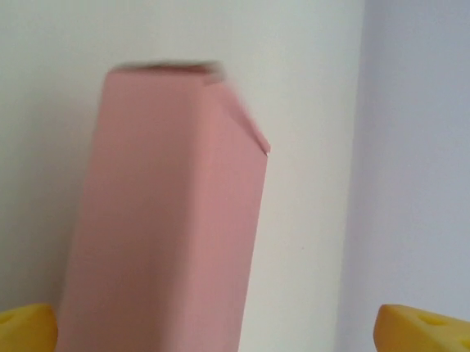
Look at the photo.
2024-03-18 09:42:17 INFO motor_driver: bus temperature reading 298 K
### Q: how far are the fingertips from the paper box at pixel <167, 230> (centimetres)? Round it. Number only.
3

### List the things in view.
Pink box, two yellow gripper fingertips, pale surface

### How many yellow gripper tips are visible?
Two

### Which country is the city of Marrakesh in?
Morocco

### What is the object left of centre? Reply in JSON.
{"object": "pink box"}

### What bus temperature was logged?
The logged bus temperature was 298 K.

